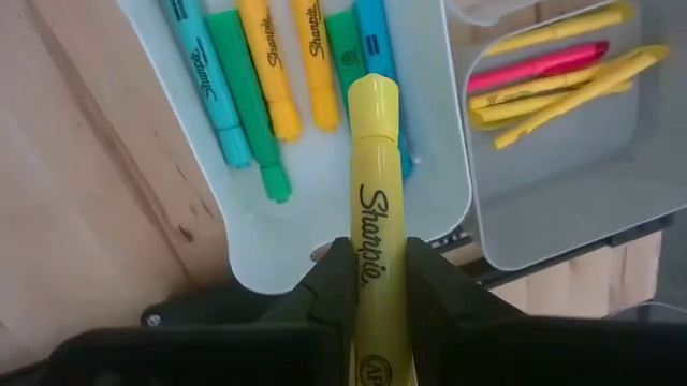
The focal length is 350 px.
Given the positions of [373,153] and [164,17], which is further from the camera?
[164,17]

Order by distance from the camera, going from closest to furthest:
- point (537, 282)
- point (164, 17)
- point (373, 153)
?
point (373, 153), point (164, 17), point (537, 282)

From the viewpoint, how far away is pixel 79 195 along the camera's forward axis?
9.11 inches

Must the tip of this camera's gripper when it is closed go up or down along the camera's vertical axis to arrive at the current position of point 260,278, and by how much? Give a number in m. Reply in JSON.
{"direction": "down", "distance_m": 0.027}

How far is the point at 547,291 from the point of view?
339mm

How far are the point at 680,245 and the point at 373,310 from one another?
0.430 m

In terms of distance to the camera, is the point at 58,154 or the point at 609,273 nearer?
the point at 58,154

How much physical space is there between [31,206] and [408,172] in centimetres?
25.4

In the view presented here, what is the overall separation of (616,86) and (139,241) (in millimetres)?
373

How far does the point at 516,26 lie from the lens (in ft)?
0.788

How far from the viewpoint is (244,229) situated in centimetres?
21.0

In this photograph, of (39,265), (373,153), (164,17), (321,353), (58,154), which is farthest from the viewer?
(39,265)

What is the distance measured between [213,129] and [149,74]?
0.052 meters

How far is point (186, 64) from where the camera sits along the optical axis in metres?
0.204

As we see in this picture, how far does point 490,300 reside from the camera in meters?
0.068

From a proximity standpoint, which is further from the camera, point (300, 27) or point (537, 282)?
point (537, 282)

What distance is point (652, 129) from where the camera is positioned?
10.53 inches

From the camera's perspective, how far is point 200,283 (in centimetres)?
26.9

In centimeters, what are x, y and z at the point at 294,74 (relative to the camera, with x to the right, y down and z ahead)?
(-2.9, -7.5, 21.7)

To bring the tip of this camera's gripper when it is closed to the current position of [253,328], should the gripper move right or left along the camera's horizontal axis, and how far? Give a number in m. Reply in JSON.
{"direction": "left", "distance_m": 0.019}

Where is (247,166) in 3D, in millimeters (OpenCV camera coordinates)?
(-61, -18, 227)

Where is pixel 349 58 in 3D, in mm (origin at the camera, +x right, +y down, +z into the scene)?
(5, -83, 212)

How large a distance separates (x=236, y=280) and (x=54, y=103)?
165 mm

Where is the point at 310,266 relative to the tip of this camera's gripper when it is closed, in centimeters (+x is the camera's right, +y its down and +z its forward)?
(-2.8, 2.3, 9.3)

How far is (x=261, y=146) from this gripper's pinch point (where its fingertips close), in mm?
138

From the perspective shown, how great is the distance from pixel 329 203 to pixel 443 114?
3.95 inches

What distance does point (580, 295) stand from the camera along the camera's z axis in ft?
1.151
